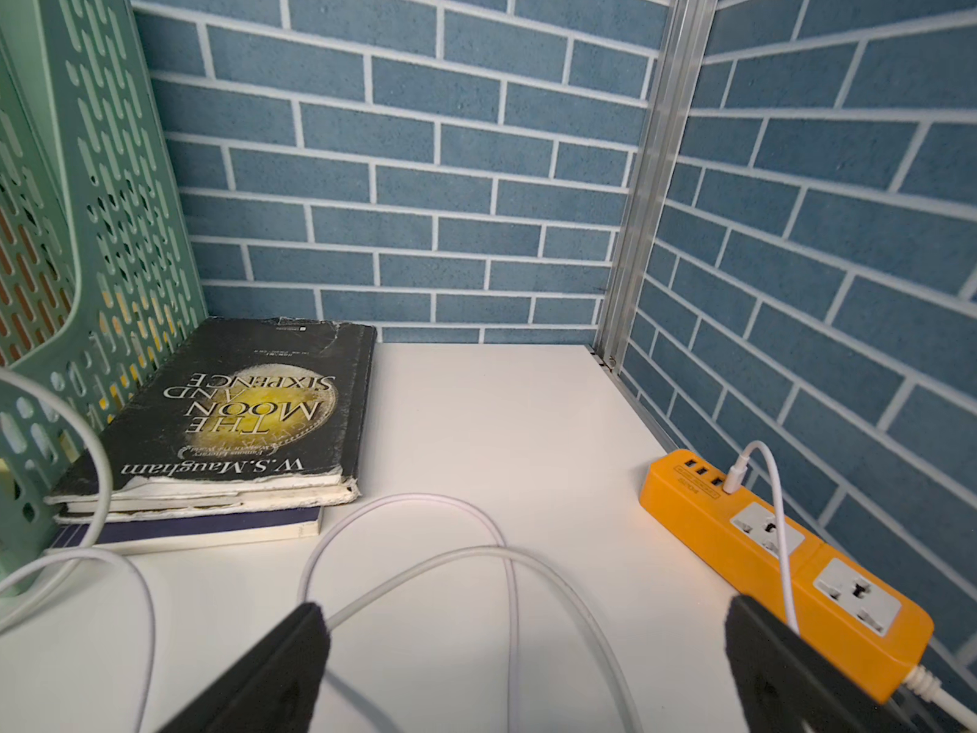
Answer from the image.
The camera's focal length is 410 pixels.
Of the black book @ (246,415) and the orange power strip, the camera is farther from the black book.
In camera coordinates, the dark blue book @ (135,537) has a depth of 225 mm.
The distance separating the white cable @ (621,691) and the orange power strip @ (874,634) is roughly 132 mm.
